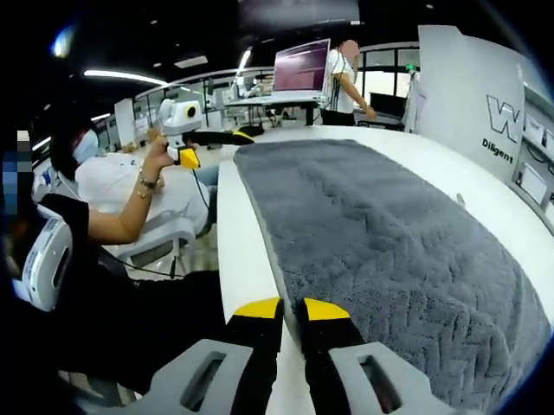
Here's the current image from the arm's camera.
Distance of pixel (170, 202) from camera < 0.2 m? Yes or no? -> no
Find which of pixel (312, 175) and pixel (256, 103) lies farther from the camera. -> Of pixel (312, 175) and pixel (256, 103), the one farther from the camera is pixel (256, 103).
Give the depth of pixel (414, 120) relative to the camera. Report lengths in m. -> The depth at pixel (414, 120) is 1.849 m.
